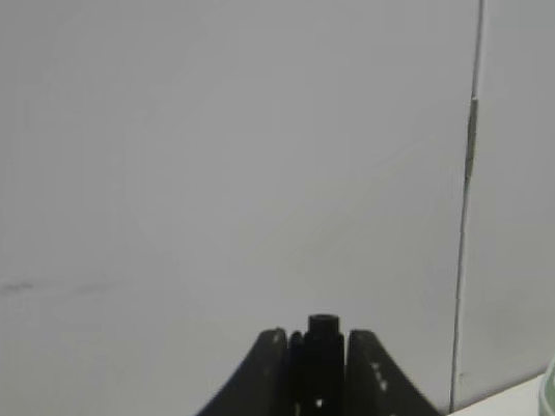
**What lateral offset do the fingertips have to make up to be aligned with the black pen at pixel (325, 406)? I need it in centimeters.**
0.2 cm right.

